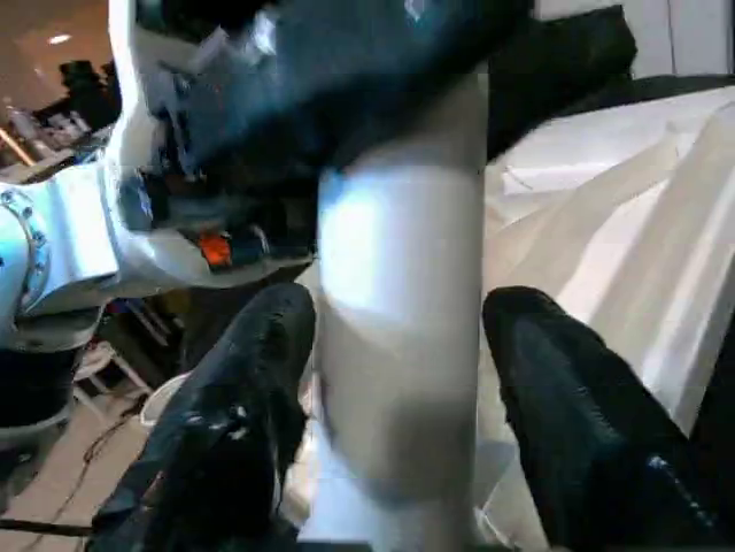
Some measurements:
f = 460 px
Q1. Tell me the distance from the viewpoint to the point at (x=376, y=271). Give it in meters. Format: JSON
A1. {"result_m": 0.089}

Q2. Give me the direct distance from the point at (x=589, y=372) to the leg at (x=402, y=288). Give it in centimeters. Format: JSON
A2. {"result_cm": 3.5}

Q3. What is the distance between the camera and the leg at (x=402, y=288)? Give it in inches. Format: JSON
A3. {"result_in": 3.5}

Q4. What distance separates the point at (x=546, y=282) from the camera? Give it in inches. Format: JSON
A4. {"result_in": 12.4}

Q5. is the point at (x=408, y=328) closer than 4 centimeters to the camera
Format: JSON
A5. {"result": false}

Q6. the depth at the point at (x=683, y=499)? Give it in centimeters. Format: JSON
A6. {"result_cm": 5.5}

